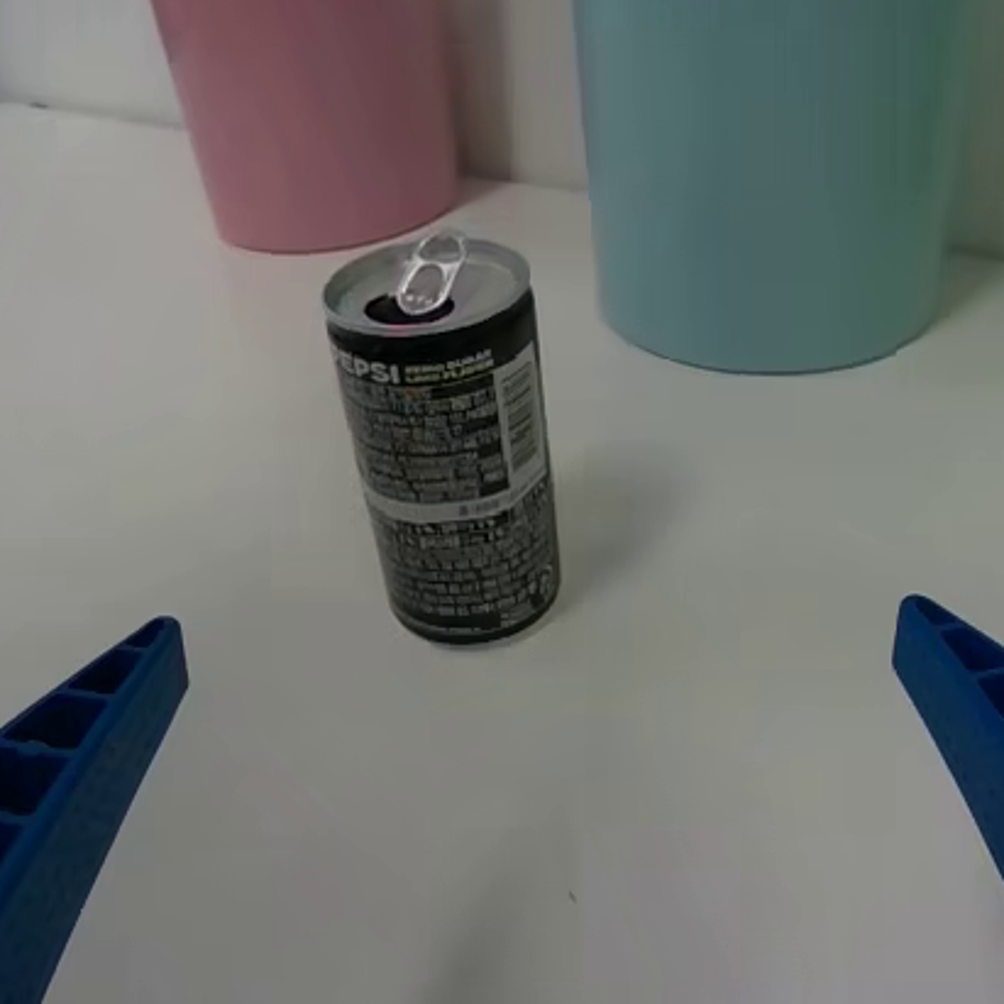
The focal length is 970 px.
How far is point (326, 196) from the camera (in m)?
0.523
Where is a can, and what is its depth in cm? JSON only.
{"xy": [436, 370], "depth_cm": 22.5}
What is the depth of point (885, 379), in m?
0.372
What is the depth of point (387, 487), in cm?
24.7
